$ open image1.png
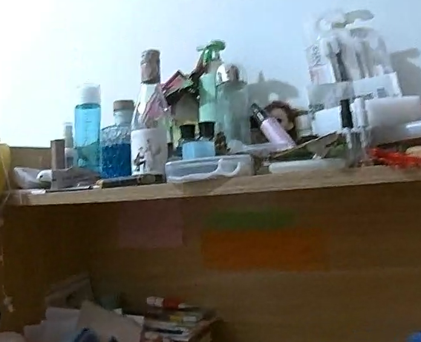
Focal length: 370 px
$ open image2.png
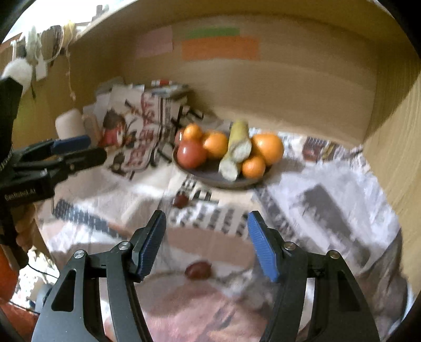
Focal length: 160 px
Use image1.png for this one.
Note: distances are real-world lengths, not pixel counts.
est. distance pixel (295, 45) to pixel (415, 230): 33.2 cm
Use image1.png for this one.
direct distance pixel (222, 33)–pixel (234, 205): 29.1 cm
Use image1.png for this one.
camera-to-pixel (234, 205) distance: 58.3 cm
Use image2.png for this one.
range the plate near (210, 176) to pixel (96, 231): 19.9 cm
